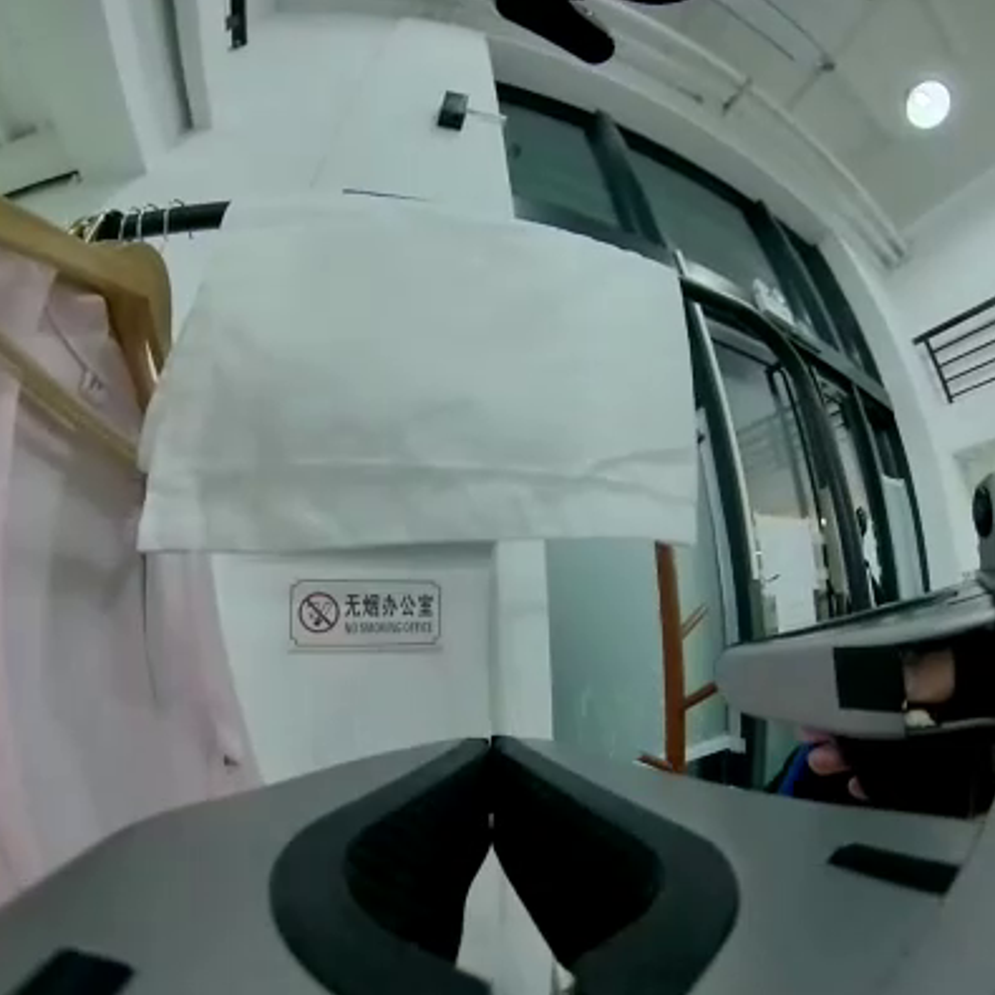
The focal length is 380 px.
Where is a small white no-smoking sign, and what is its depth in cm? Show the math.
Pixel: (369, 613)
Endpoints: (291, 616), (442, 612)
Size in pixels = √((442 - 291)² + (616 - 612)²) = 151 px
Real size ≈ 24.9 cm
Depth = focal length · real size / size in pixels = 380 · 24.9 / 151 = 62.7 cm
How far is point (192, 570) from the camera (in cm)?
32.6
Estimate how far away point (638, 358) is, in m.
0.296
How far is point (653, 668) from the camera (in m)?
1.149
